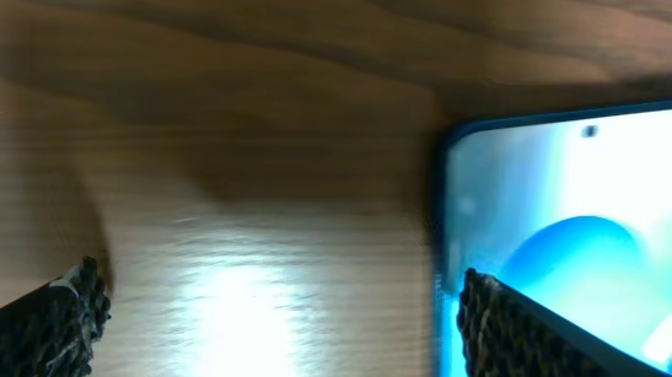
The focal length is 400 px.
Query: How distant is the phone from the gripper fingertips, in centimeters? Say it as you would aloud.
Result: Seven centimetres.
